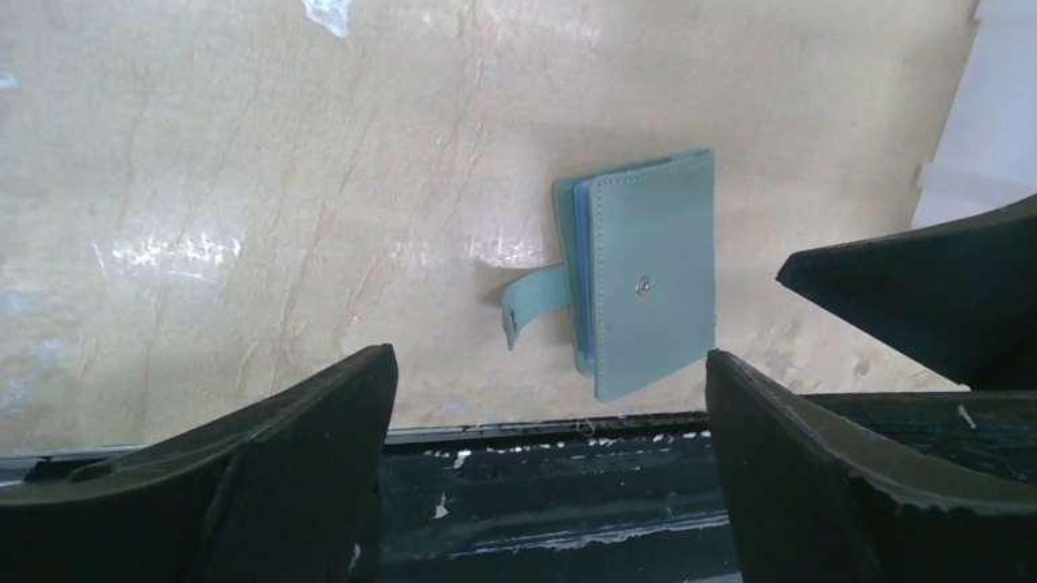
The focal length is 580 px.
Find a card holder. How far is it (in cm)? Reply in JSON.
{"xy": [632, 279], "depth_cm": 25.1}
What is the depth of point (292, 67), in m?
0.208
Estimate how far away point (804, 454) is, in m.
0.086
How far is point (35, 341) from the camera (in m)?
0.210
